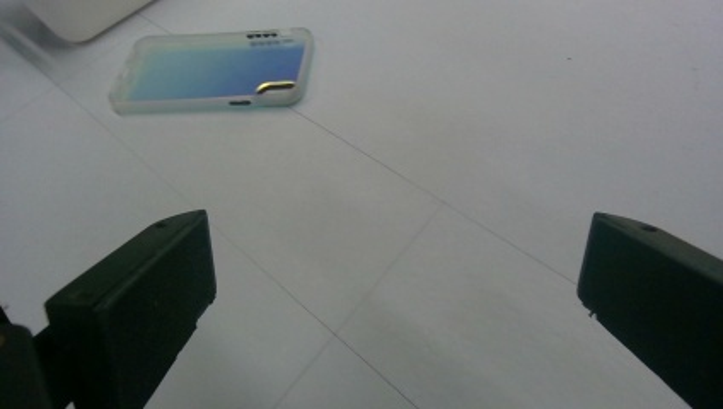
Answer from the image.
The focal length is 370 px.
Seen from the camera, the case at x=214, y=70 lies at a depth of 27.8 centimeters.
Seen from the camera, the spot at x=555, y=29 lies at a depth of 26.8 centimeters.
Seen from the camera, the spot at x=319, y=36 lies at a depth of 29.1 centimeters.
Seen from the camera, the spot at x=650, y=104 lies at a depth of 22.8 centimeters.
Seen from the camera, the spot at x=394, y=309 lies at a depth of 18.6 centimeters.
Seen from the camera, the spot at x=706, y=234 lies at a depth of 18.7 centimeters.
